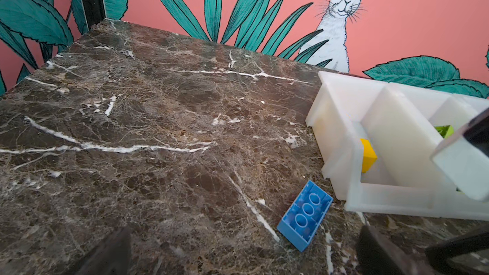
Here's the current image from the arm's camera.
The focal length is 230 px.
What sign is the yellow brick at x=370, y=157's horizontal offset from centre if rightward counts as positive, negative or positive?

Positive.

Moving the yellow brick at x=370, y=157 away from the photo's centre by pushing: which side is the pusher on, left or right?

Left.

